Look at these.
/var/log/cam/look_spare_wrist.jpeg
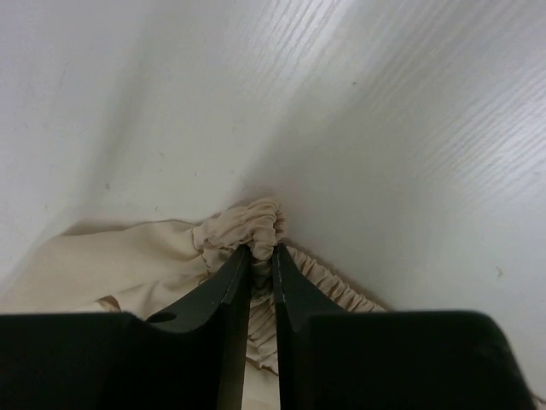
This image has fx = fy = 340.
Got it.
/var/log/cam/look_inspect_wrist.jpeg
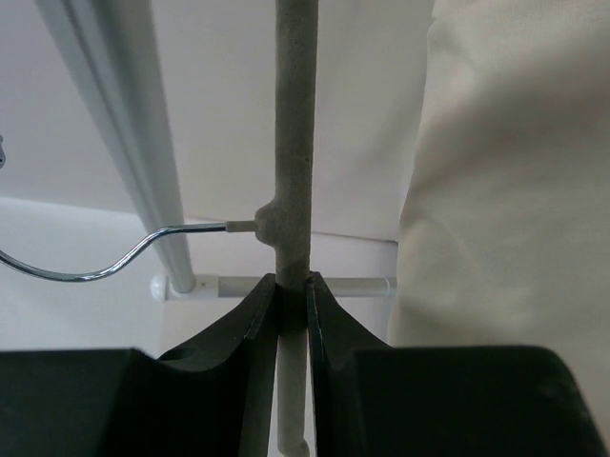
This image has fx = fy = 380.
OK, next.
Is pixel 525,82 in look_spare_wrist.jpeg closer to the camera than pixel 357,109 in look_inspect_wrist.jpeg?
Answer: Yes
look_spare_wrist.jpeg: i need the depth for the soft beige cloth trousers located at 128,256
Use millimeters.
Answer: 172 mm
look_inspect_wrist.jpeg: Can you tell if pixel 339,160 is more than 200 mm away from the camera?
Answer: Yes
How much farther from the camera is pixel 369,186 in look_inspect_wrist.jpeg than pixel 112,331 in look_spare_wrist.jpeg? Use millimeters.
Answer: 557 mm
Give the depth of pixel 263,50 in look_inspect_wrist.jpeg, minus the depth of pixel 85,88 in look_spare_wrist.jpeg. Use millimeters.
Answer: 149 mm
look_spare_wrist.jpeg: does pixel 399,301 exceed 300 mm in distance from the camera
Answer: No
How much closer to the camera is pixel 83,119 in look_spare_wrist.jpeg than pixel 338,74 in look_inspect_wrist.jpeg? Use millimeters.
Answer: 161 mm
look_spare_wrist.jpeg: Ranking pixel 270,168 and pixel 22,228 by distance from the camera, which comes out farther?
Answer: Pixel 22,228
